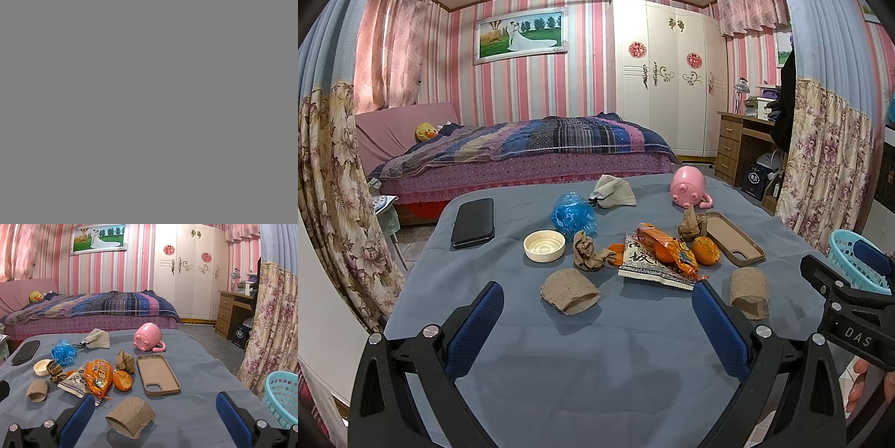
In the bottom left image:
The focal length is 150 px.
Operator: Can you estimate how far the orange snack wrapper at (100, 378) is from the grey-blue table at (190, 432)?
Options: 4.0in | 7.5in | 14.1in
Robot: 7.5in
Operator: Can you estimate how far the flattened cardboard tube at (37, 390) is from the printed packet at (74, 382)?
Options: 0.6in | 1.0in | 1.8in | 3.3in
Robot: 3.3in
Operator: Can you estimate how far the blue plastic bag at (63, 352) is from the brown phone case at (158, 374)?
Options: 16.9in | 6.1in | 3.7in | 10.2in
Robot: 10.2in
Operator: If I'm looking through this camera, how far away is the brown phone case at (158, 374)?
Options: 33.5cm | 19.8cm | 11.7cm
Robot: 33.5cm
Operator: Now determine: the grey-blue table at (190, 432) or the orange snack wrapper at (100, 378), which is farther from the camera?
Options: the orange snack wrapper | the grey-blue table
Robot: the orange snack wrapper
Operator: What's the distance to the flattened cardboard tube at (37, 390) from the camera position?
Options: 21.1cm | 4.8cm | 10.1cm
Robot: 21.1cm
